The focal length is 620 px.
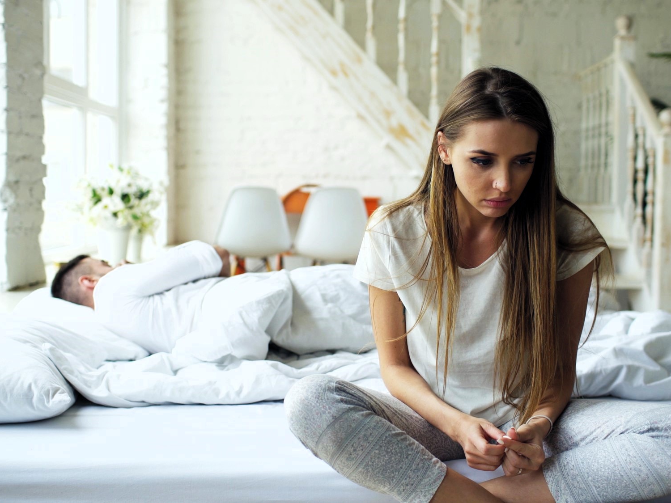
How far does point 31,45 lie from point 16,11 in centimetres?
14

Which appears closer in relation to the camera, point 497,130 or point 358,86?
point 497,130

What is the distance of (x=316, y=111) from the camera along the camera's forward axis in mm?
4385

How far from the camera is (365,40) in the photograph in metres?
4.70

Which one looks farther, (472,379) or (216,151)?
(216,151)

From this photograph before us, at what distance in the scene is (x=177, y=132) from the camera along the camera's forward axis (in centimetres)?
448

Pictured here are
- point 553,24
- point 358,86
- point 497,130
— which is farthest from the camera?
point 553,24

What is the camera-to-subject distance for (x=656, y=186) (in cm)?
349

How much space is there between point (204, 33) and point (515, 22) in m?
2.34

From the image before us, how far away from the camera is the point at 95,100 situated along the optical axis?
3772mm

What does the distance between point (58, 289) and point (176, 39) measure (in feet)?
9.62

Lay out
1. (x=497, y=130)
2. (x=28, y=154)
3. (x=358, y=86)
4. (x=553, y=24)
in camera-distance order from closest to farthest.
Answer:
1. (x=497, y=130)
2. (x=28, y=154)
3. (x=358, y=86)
4. (x=553, y=24)

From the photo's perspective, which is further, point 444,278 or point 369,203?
point 369,203

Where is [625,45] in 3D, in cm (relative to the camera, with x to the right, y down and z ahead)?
(180, -128, 388)

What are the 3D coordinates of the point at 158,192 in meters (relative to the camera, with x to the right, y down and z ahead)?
(-0.87, -0.29, 3.03)

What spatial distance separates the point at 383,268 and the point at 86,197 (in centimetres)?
205

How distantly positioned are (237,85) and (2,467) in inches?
143

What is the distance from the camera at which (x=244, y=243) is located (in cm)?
345

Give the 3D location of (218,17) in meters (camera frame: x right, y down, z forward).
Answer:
(-0.83, -1.65, 4.37)

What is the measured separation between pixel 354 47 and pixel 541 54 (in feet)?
5.68

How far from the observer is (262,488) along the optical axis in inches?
45.4

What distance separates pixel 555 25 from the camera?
15.6 ft

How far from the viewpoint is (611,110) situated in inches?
159
